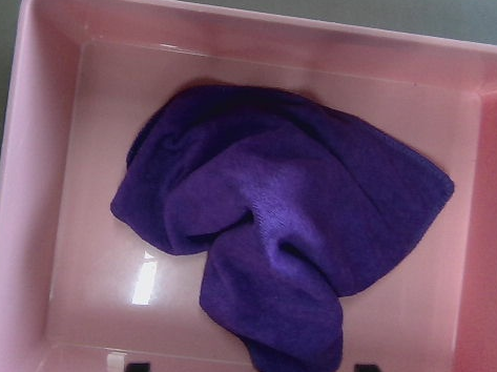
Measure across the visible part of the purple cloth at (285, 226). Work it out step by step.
Actual size ≈ 19.0 cm
Edges: (140, 131), (371, 283)
Apparent size = sqrt((371 - 140)^2 + (283 - 131)^2) = 277 px
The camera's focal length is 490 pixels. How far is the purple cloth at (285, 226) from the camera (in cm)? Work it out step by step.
Distance from the camera = focal length * actual size / apparent size = 490 * 19.0 / 277 = 33.6 cm
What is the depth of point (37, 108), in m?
0.280
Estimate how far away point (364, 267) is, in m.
0.329
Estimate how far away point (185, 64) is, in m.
0.353
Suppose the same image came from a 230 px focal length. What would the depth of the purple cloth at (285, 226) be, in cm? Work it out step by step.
Distance from the camera = focal length * actual size / apparent size = 230 * 19.0 / 277 = 15.8 cm
